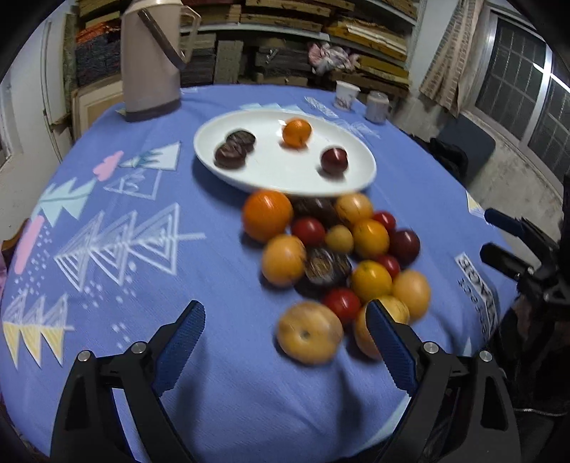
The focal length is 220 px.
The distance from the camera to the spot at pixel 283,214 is 18.5 cm.
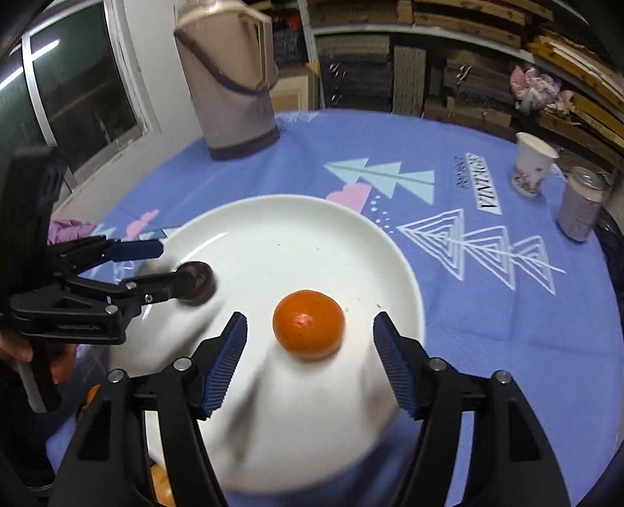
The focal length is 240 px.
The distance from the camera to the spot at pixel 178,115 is 113.1 cm.
